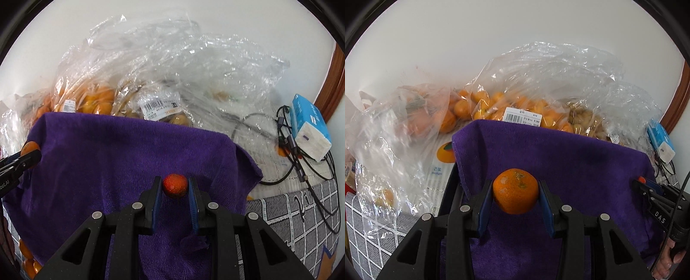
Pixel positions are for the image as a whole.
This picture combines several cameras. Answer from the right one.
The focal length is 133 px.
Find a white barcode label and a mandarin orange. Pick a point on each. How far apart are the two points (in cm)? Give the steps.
White barcode label: pixel (523, 118), depth ~ 18.9 cm
Mandarin orange: pixel (515, 190), depth ~ 9.7 cm
Difference in the image plane ~ 7.8 cm
Depth difference = 18.9 - 9.7 = 9.2 cm
Straight-line distance = sqrt(difference in the image plane**2 + depth difference**2) = sqrt(7.8**2 + 9.2**2) = 12.1 cm
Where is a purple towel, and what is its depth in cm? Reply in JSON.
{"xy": [560, 164], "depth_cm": 17.5}
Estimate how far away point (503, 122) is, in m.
0.17
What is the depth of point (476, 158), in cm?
14.9
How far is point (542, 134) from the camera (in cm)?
16.9
